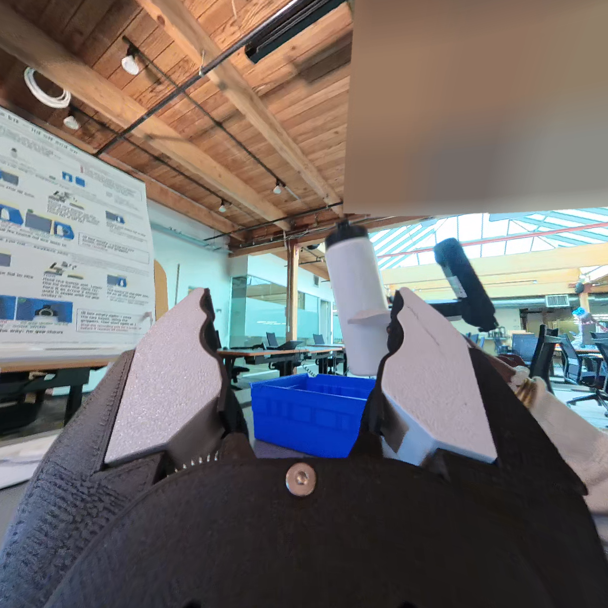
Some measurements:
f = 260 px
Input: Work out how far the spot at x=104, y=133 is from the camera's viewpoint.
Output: ~3.24 metres.
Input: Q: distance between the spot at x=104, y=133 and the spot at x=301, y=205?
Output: ~3.02 metres.
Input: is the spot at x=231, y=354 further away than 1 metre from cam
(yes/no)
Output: Yes.
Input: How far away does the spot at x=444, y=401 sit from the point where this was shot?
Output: ~0.07 metres.
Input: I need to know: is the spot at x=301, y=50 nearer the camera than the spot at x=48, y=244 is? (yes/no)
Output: No.
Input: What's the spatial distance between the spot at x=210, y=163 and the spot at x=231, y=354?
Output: ~2.81 metres.
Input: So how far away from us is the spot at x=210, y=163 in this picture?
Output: ~3.66 metres.
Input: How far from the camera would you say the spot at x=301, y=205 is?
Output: ~4.93 metres.
